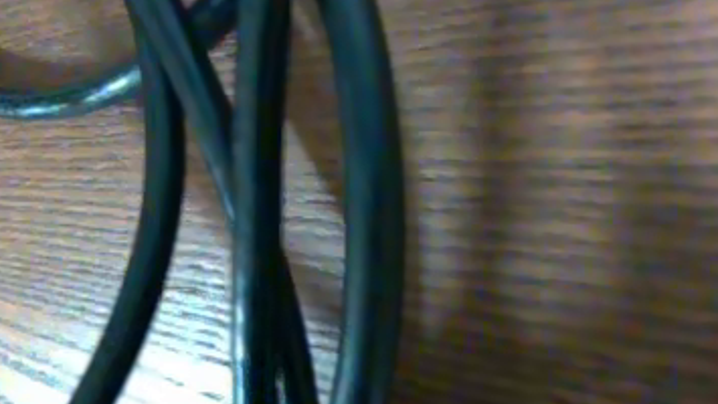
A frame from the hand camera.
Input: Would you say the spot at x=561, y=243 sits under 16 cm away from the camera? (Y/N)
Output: Y
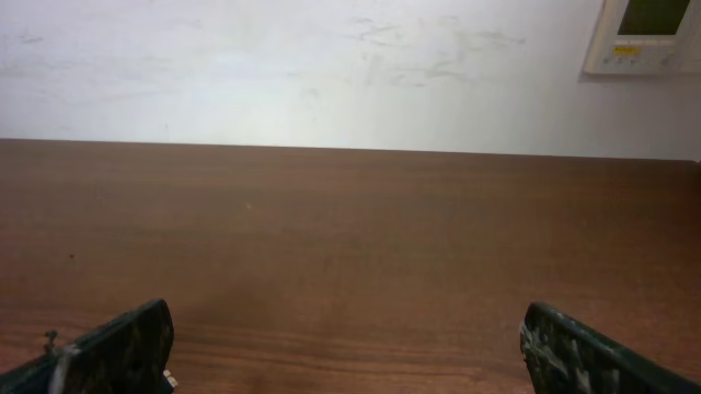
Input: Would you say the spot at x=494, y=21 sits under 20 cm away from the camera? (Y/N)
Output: N
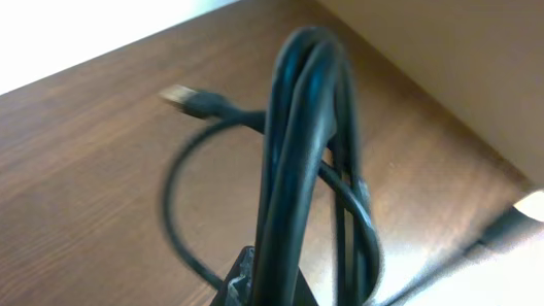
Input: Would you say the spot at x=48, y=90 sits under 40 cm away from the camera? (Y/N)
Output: N
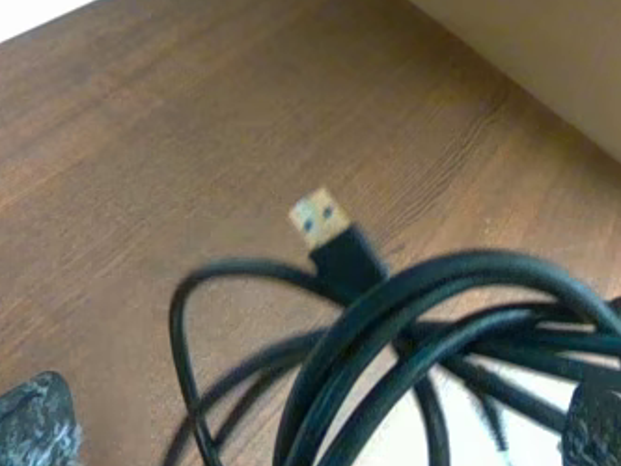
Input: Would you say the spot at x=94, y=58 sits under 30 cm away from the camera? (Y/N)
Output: N
